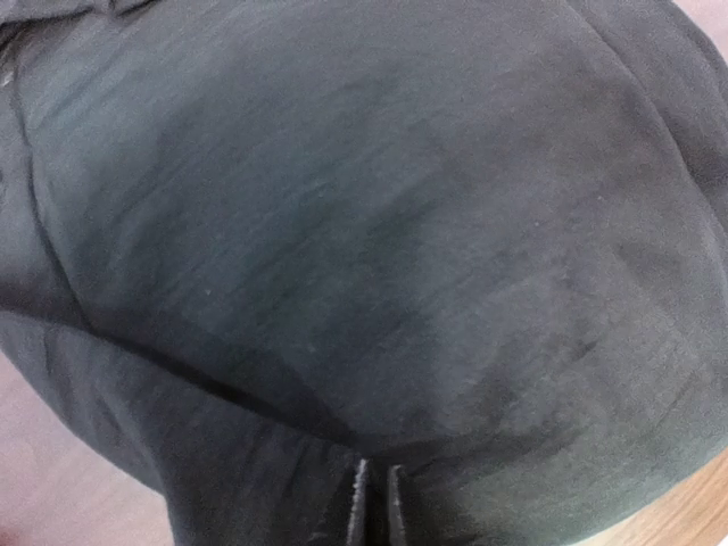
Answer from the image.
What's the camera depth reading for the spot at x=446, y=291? Maybe 128 mm.
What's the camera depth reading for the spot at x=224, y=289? Maybe 133 mm.
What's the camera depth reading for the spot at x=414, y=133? Maybe 133 mm.
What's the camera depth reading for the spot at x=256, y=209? Maybe 134 mm.
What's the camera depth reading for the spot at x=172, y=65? Maybe 140 mm.
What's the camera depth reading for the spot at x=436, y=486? Maybe 114 mm.
